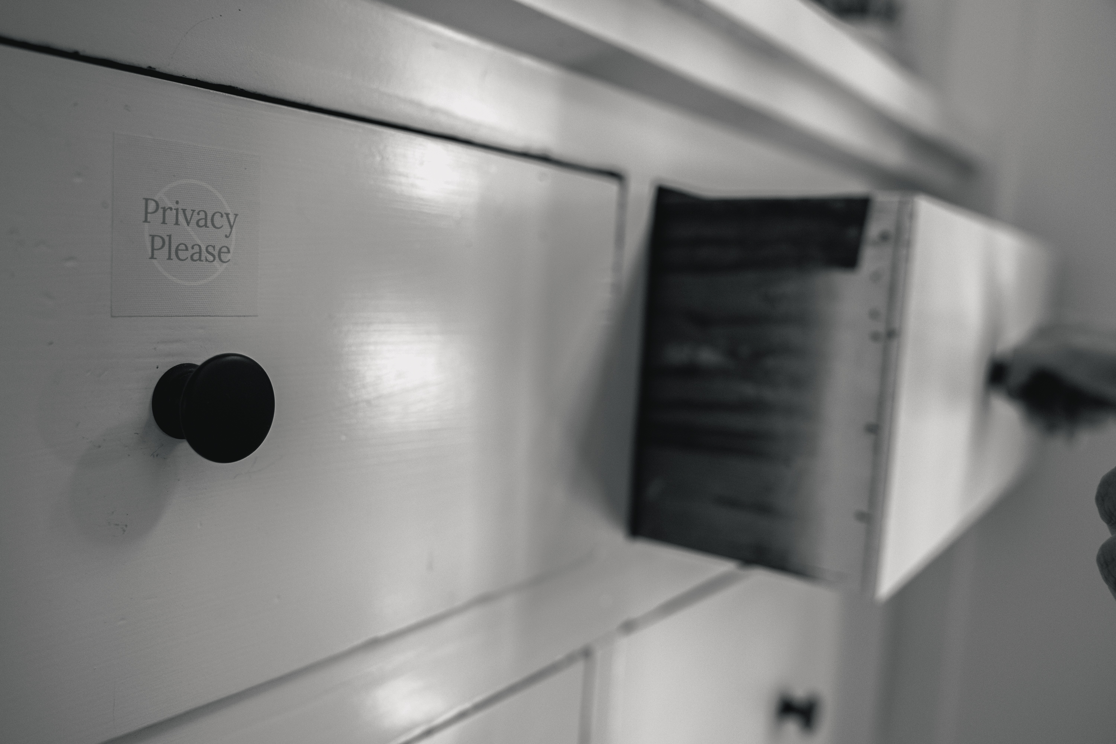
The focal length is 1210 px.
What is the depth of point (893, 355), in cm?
49.6
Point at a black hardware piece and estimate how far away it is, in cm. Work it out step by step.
Location: (215, 406)
Edges: (151, 399), (273, 412)
Span in the image = √((273 - 151)² + (412 - 399)²) = 123 px
Real span ≈ 3.6 cm
Depth = focal length · real span / span in the image = 1210 · 3.6 / 123 = 35.4 cm
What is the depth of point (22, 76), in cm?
33.0
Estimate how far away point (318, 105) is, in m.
0.405
